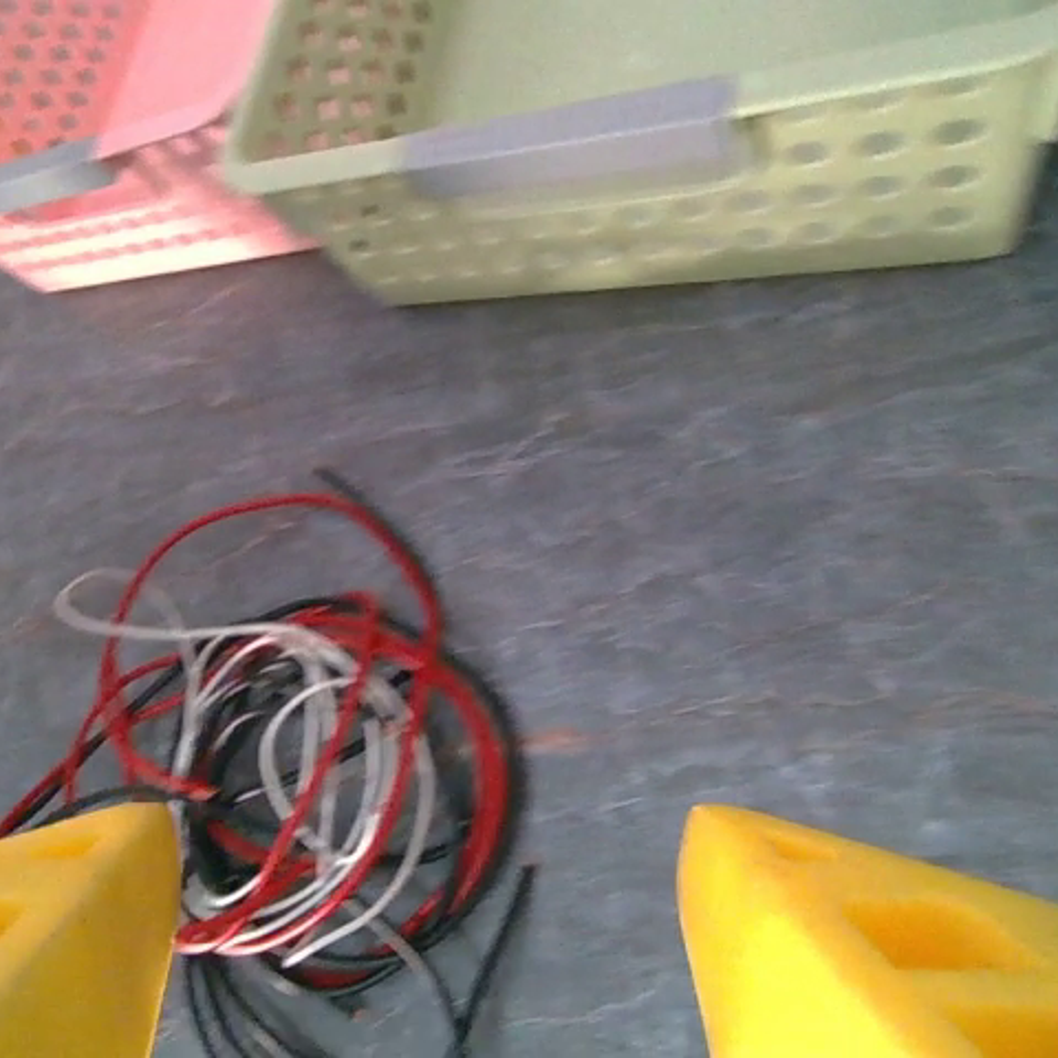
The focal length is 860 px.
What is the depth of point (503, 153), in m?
0.197
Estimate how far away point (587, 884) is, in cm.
21.3
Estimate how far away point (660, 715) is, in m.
0.219
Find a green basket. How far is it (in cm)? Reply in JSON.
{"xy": [470, 148], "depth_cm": 20.2}
